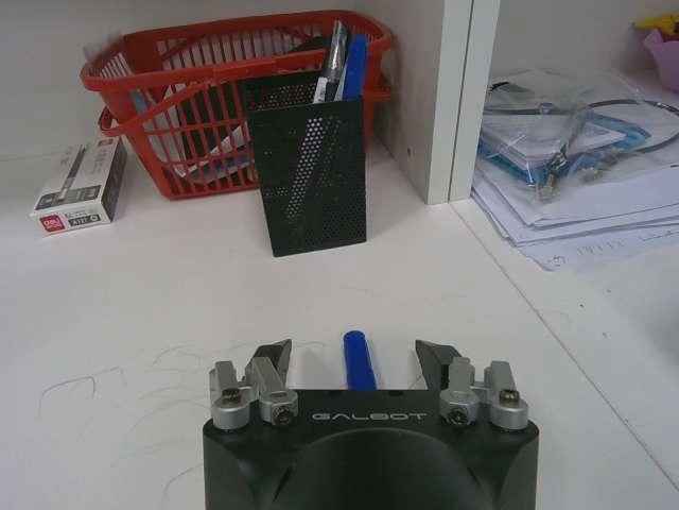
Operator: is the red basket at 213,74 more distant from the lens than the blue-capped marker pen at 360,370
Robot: yes
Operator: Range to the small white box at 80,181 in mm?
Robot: 379 millimeters
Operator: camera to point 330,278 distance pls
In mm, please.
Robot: 290 millimeters
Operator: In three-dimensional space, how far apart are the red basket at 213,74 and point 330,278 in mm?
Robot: 168 millimeters
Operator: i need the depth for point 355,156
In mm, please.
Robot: 271 millimeters
